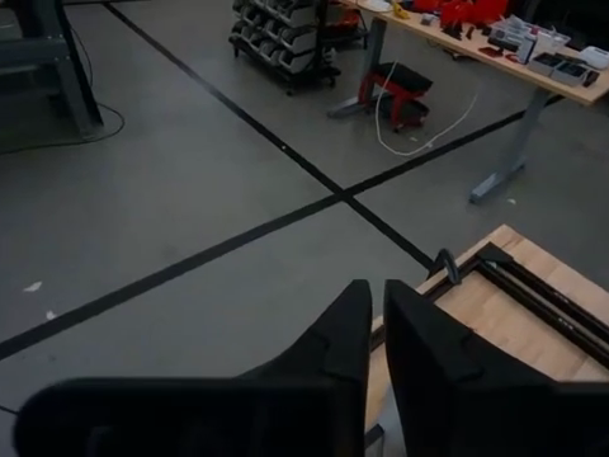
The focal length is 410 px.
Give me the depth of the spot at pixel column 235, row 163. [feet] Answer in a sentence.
Seen from the camera, the spot at pixel column 235, row 163 lies at a depth of 8.5 ft.

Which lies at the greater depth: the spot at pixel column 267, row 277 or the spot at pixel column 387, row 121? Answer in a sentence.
Looking at the spot at pixel column 267, row 277 and the spot at pixel column 387, row 121, the one further back is the spot at pixel column 387, row 121.

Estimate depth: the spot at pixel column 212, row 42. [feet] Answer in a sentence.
The estimated depth of the spot at pixel column 212, row 42 from the camera is 13.1 ft.

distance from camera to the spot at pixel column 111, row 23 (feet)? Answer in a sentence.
The z-distance from the camera to the spot at pixel column 111, row 23 is 13.4 ft.

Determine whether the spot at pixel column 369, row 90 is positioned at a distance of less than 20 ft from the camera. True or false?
True

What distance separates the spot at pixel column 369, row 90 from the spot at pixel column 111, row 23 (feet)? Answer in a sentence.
Going straight from the spot at pixel column 369, row 90 to the spot at pixel column 111, row 23 covers 8.7 ft.

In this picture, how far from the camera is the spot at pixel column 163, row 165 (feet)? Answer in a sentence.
The distance from the camera to the spot at pixel column 163, row 165 comes out to 8.2 ft.

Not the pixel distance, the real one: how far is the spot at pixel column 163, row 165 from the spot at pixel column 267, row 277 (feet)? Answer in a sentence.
Measured in 3D, the distance from the spot at pixel column 163, row 165 to the spot at pixel column 267, row 277 is 3.5 ft.

